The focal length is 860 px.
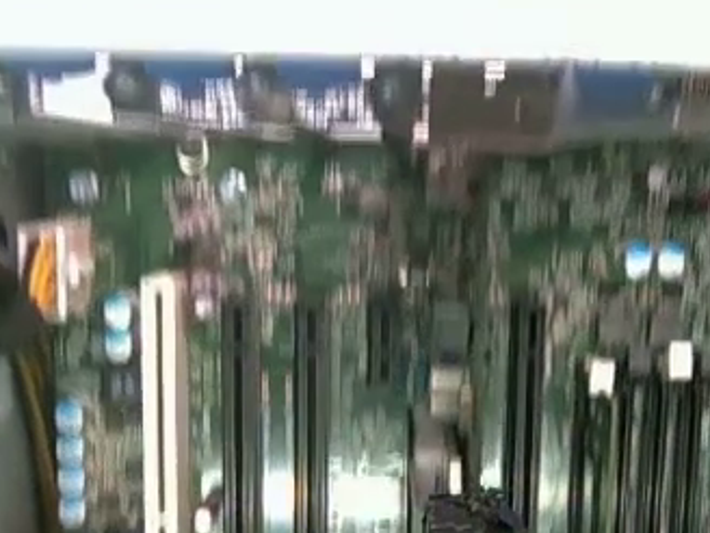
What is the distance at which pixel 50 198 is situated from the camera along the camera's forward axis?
0.248 meters

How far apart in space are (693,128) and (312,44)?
6.36 inches

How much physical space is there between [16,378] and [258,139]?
3.77 inches

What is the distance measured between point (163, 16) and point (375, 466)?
0.182 m

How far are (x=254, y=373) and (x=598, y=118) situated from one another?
0.478ft

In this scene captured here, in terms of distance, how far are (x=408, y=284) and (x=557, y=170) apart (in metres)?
0.054

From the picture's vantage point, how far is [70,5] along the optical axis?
0.091 metres

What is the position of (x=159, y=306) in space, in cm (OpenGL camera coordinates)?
(-5.3, -1.1, -23.9)

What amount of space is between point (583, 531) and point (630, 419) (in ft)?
0.120

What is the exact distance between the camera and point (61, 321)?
25.1cm

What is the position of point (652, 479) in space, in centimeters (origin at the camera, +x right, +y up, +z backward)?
(8.7, -6.3, -24.4)

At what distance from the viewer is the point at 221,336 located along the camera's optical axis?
0.802 ft

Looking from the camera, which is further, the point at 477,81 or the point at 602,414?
the point at 602,414

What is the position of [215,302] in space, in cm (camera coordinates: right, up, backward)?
(-3.9, -1.0, -24.3)

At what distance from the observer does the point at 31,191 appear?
0.248 m

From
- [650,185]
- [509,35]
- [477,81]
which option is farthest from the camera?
[650,185]

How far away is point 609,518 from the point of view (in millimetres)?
245

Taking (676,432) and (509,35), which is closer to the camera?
(509,35)

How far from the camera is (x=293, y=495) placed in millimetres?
252

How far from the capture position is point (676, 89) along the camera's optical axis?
13.0 cm

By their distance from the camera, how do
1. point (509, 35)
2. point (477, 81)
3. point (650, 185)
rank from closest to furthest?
point (509, 35)
point (477, 81)
point (650, 185)

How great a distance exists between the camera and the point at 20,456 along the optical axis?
0.817ft

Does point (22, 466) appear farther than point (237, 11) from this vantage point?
Yes
